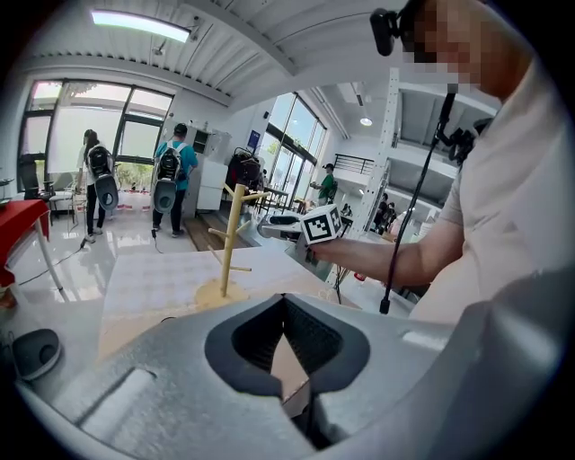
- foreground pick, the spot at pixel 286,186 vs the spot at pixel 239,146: The spot at pixel 239,146
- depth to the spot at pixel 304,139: 4.56m
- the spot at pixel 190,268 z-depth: 0.43m
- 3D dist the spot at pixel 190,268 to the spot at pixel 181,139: 2.05m
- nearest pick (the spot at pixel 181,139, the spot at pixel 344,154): The spot at pixel 181,139
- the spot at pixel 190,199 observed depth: 2.36m
